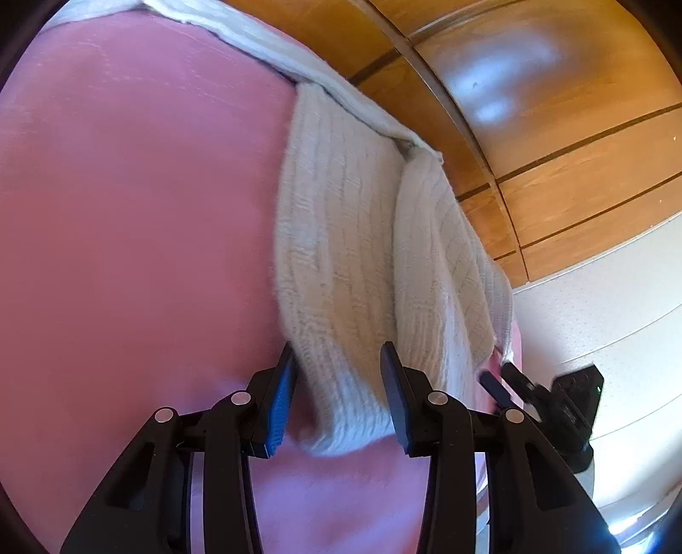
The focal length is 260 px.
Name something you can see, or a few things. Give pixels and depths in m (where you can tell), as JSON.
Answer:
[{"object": "glossy wooden wardrobe", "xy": [533, 107], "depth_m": 0.335}, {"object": "white wall", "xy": [618, 320]}, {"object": "cream ribbed knit sweater", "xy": [354, 239], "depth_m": 0.174}, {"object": "pink bed sheet", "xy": [128, 239], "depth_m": 0.074}]

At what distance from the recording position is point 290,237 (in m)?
0.14

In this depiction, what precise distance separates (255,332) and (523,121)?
622 millimetres

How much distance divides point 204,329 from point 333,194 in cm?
12.3

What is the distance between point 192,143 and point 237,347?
103 millimetres

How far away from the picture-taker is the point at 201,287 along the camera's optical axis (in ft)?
0.32

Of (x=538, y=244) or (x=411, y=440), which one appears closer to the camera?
(x=411, y=440)

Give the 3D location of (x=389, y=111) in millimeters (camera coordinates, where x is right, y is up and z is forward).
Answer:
(93, 325, 409)

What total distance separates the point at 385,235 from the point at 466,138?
43.2cm

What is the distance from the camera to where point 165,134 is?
0.303 ft

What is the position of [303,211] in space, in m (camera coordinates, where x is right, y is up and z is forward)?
(-0.021, 0.043, 0.150)

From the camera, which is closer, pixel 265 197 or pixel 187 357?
pixel 187 357

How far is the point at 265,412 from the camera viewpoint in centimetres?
7.0

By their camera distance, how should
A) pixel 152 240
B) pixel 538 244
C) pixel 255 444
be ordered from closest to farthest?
pixel 255 444, pixel 152 240, pixel 538 244

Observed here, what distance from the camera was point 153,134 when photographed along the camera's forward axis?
3.43 inches

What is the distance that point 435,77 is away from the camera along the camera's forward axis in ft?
1.10

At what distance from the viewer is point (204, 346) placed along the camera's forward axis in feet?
0.30

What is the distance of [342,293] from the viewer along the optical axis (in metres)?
0.15
